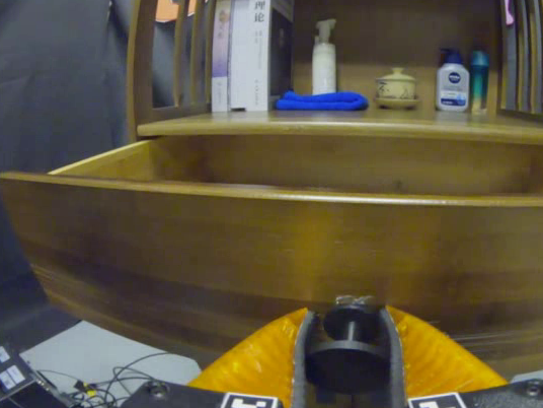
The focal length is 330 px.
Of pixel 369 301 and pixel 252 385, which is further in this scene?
pixel 369 301

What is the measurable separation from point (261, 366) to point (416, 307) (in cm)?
8.1

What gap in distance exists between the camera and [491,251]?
0.118 meters

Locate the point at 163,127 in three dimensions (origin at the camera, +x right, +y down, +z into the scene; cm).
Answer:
(-12.5, -9.3, 34.3)

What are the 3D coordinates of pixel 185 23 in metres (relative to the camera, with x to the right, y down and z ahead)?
(-0.144, -0.288, 0.395)

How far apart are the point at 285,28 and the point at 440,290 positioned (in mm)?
568

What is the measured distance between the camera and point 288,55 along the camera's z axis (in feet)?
1.841

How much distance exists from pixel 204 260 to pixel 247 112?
1.218 feet

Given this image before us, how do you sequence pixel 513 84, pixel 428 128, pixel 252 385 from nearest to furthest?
1. pixel 252 385
2. pixel 428 128
3. pixel 513 84

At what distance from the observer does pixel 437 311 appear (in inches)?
5.25

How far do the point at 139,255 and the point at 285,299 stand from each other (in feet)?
0.265

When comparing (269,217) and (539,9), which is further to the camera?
(539,9)

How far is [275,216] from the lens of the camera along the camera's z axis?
0.137 m

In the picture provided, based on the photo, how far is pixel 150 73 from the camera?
36.1 cm

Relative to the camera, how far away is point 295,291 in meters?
0.146

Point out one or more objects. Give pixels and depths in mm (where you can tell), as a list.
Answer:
- slim teal bottle (480,78): 481 mm
- small lidded pot (396,85): 492 mm
- knob (348,353): 101 mm
- pale floor (101,353)
- countertop (368,126): 280 mm
- folded blue cloth (320,102): 479 mm

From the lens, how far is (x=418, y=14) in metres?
0.487

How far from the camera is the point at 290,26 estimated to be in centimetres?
54.4
